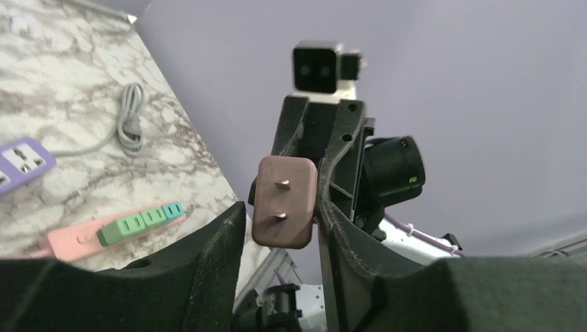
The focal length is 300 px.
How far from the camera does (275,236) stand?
130 mm

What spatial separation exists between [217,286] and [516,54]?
779 millimetres

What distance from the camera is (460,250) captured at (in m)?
0.48

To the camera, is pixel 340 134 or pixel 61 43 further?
pixel 61 43

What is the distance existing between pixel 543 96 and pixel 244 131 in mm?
694

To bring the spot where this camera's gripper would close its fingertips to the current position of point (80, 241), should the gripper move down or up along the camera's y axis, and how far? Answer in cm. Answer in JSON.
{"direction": "down", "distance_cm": 7.4}

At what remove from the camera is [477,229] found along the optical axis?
0.72 metres

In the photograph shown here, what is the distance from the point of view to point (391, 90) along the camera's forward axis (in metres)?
0.70

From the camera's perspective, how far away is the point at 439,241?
0.46 m

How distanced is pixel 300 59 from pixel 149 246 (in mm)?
416

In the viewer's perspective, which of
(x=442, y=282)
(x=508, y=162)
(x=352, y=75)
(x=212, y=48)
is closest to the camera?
(x=442, y=282)

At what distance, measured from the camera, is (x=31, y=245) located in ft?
1.20

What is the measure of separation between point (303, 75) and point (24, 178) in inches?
14.45

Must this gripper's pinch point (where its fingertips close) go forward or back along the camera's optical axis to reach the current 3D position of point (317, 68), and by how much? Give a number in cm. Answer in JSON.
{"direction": "forward", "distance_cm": 11.6}

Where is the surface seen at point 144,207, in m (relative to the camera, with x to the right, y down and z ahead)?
(-0.269, 0.068, 0.529)

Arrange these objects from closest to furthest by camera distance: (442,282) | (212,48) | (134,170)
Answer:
1. (442,282)
2. (134,170)
3. (212,48)

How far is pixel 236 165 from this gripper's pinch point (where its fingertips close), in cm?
71.4

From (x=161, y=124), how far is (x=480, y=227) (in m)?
0.79

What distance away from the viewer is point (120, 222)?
398 millimetres

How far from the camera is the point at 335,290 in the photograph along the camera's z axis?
0.292 feet

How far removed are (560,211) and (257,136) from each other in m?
0.74

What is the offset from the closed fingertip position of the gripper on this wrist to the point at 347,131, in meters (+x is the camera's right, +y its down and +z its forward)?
(0.046, -0.048, 0.077)

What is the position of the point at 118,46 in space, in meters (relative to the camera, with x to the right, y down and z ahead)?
(-0.413, -0.287, 0.691)

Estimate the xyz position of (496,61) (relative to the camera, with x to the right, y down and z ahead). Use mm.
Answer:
(432, -234, 639)

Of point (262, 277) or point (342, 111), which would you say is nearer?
point (342, 111)

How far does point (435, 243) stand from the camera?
44.1 cm
